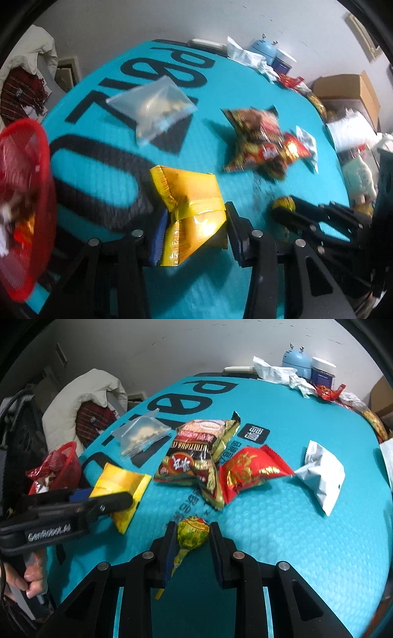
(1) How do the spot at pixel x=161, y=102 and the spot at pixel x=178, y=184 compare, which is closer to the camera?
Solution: spot at pixel x=178, y=184
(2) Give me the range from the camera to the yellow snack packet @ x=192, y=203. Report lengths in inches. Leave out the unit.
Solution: 3.7
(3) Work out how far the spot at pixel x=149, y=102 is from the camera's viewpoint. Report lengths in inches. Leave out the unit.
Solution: 5.8
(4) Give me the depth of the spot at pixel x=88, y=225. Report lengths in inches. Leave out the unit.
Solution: 4.0
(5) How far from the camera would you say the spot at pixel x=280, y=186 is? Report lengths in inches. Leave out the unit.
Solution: 6.9
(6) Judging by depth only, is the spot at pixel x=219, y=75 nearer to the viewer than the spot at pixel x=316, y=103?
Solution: yes
